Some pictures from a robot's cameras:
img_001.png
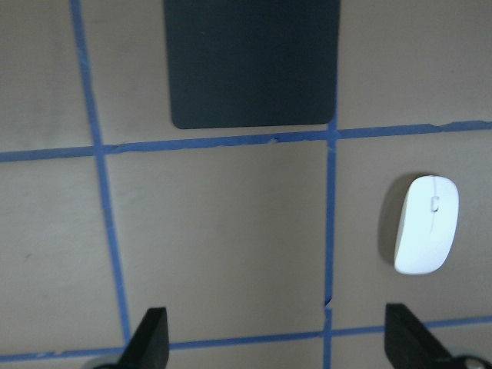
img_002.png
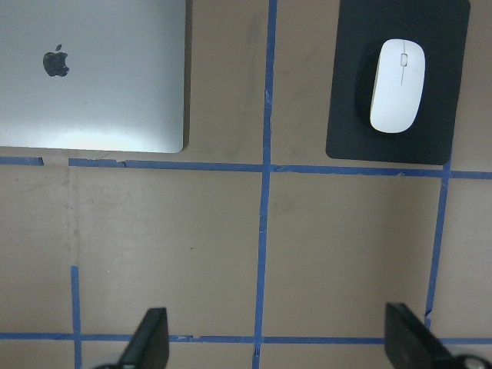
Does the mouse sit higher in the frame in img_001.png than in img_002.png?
No.
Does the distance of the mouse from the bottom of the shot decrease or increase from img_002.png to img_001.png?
Decrease.
